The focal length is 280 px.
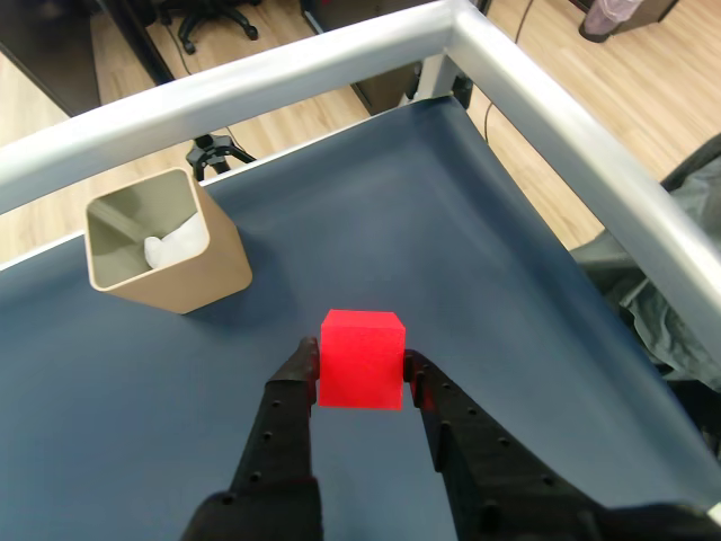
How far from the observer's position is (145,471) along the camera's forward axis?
20.4 centimetres

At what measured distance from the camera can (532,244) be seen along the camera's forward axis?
254 millimetres

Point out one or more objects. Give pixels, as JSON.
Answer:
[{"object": "box", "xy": [169, 247]}]
